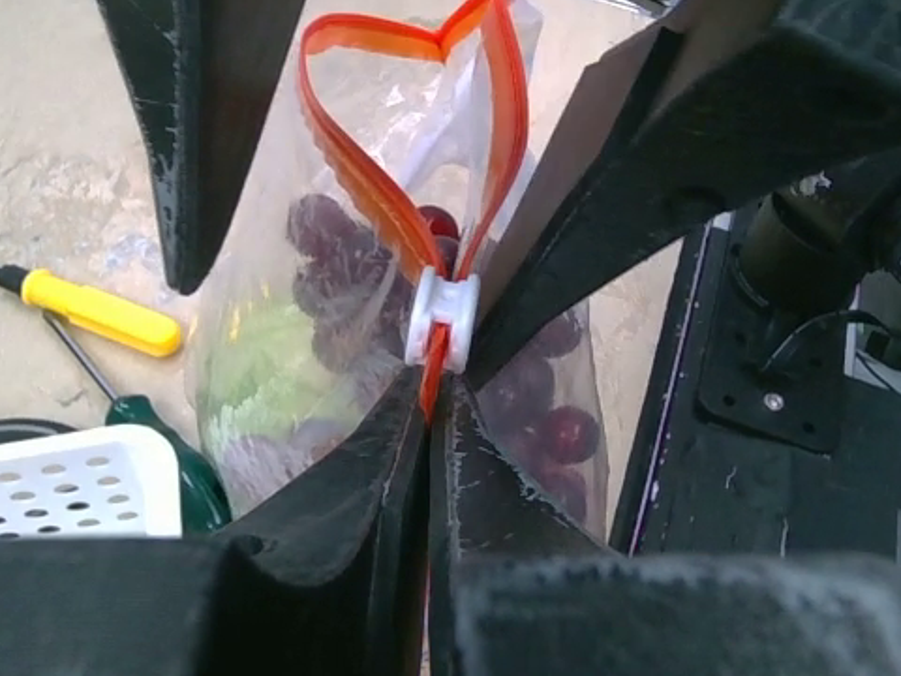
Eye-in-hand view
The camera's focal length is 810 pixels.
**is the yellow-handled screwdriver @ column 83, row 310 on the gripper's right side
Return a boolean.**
False

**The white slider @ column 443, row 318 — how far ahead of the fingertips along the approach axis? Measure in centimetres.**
1.2

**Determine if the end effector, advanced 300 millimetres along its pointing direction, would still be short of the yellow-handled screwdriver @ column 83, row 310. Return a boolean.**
False

